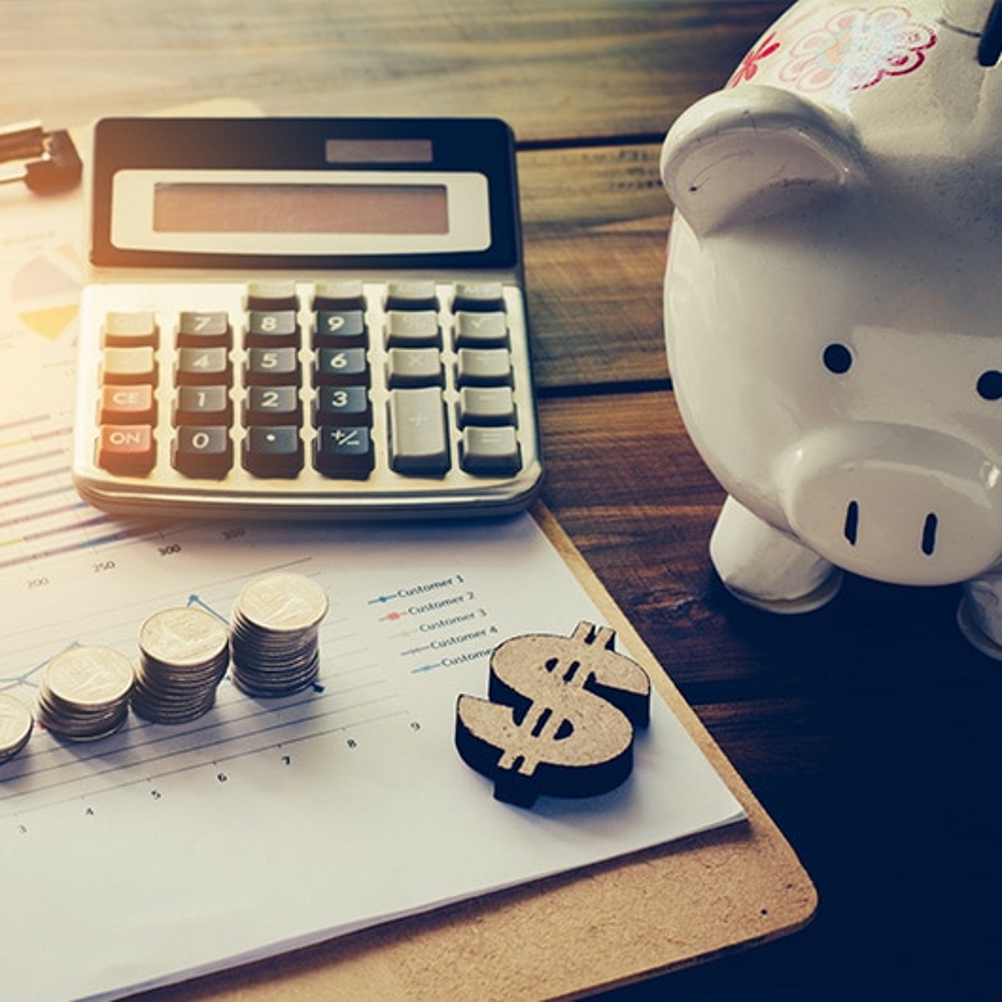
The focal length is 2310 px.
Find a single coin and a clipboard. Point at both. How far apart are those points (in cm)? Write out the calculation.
Single coin: pixel (282, 602), depth ~ 55.9 cm
Clipboard: pixel (564, 908), depth ~ 52.0 cm
Difference in the image plane ~ 9.5 cm
Depth difference = 55.9 - 52.0 = 3.9 cm
Total distance = sqrt(difference in the image plane**2 + depth difference**2) = sqrt(9.5**2 + 3.9**2) = 10.3 cm
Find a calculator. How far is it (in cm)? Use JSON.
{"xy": [303, 322], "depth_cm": 63.6}
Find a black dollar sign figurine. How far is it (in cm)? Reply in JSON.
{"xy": [554, 717], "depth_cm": 54.5}
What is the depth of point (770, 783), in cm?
56.3
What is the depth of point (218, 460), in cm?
60.2
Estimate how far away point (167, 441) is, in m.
0.609
